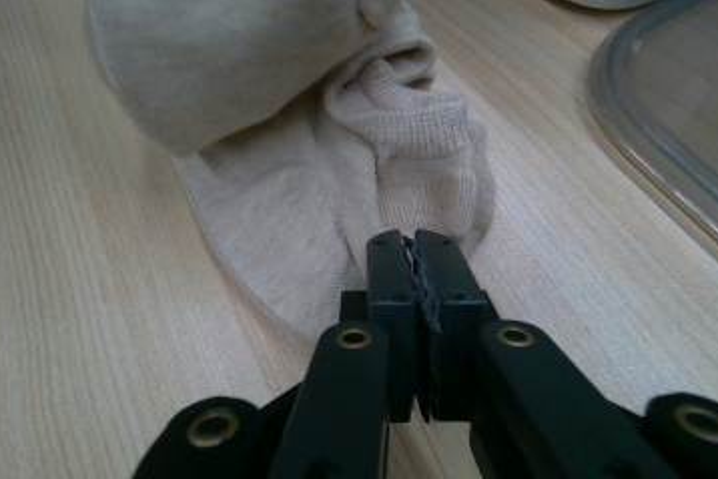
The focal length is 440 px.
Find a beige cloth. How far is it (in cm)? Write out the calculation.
Pixel: (271, 85)
Opposite edges: (183, 182), (425, 39)
Span in pixels = √((425 - 183)² + (182 - 39)²) = 281 px
Physical span ≈ 7.8 cm
Depth = focal length × physical span / span in pixels = 440 × 7.8 / 281 = 12.2 cm
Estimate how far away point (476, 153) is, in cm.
10.3
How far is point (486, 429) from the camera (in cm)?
6.6
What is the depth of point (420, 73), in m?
0.121
